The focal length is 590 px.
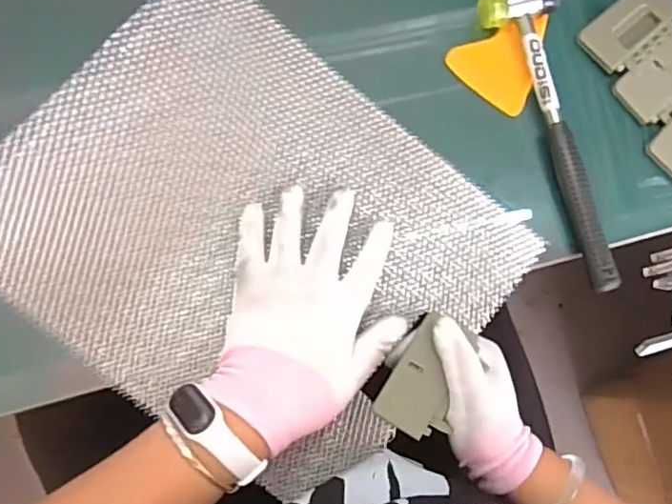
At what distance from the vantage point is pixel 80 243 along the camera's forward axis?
0.431 m

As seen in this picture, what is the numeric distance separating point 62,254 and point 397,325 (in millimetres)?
234

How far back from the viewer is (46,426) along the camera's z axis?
61.1 centimetres

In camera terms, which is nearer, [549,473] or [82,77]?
[549,473]

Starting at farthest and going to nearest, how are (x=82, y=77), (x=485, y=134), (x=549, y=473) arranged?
(x=485, y=134)
(x=82, y=77)
(x=549, y=473)

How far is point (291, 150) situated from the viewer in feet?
1.486

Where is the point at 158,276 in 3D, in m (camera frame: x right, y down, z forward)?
(-0.124, 0.019, 0.435)

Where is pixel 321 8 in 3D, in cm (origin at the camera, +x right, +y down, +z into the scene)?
(-1.6, -33.6, 86.7)

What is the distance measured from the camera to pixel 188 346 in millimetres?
423

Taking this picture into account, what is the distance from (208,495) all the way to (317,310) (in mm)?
136

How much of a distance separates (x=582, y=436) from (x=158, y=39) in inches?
42.28

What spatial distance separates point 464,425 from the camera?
15.23 inches

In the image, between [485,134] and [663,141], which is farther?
[485,134]

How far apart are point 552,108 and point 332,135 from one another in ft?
0.556

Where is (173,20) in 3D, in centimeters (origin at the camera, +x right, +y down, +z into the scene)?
(-11.2, -16.1, 45.0)

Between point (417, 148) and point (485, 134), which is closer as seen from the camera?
point (417, 148)

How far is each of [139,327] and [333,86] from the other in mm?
225

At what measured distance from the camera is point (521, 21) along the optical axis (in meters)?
0.463

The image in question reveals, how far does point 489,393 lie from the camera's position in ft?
1.281

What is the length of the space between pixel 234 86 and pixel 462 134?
723mm

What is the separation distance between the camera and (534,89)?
0.462 metres

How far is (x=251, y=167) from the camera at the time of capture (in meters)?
0.449

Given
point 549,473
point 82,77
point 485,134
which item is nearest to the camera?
point 549,473
